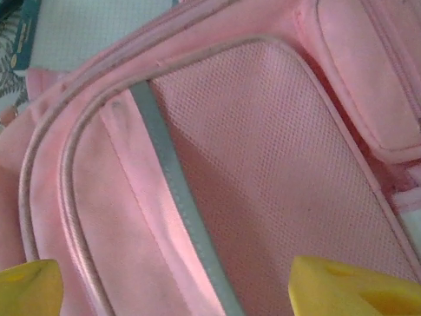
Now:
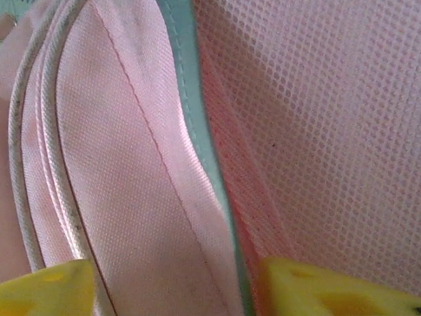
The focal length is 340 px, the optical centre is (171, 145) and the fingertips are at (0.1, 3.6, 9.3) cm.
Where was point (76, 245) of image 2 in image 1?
[88, 273]
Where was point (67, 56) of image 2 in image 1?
[81, 146]
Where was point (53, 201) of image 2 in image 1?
[67, 241]
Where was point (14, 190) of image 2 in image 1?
[23, 237]
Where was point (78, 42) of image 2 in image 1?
[88, 137]
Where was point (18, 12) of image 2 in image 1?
out of view
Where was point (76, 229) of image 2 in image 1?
[87, 259]
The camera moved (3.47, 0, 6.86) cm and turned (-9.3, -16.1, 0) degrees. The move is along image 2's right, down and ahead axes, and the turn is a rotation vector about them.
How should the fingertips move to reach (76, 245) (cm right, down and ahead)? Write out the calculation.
Same point in image 1: (88, 273)
Lens distortion: small
With the camera's turn undone = (88, 273) rotated by (9.3, 16.1, 0) degrees = (187, 210)
Disparity in x = 187 − 76 = 111 px
Pixels from centre = 187 − 171 = 16 px
Depth = (focal length × move right − pixels from centre × move ahead) ÷ disparity = (340 × 3.47 − 16 × 6.86) ÷ 111 = (1179.8 − 109.76) ÷ 111 = 1070.04 ÷ 111 = 9.6 cm
Right of the camera = (x − centre x) × depth ÷ focal length = (76 − 171) × 9.6 ÷ 340 = -2.7 cm
Down from the camera = (y − centre y) × depth ÷ focal length = (245 − 145) × 9.6 ÷ 340 = 2.8 cm
From the fingertips = (right, down, depth) − fingertips = (-2.7, 2.8, 9.6) − (0.1, 3.6, 9.3) = (-2.8, -0.8, 0.3) cm
Is that point where the fingertips would close? maybe
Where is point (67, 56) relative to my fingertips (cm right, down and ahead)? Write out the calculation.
Same point in image 1: (81, 146)
Lens distortion: small
With the camera's turn undone = (81, 146) rotated by (9.3, 16.1, 0) degrees = (178, 91)
Disparity in x = 178 − 67 = 111 px
Pixels from centre = 178 − 171 = 7 px
Depth = (focal length × move right − pixels from centre × move ahead) ÷ disparity = (340 × 3.47 − 7 × 6.86) ÷ 111 = (1179.8 − 48.02) ÷ 111 = 1131.78 ÷ 111 = 10.2 cm
Right of the camera = (x − centre x) × depth ÷ focal length = (67 − 171) × 10.2 ÷ 340 = -3.1 cm
Down from the camera = (y − centre y) × depth ÷ focal length = (56 − 145) × 10.2 ÷ 340 = -2.7 cm
From the fingertips = (right, down, depth) − fingertips = (-3.1, -2.7, 10.2) − (0.1, 3.6, 9.3) = (-3.2, -6.3, 0.9) cm
Is that point where the fingertips would close? no
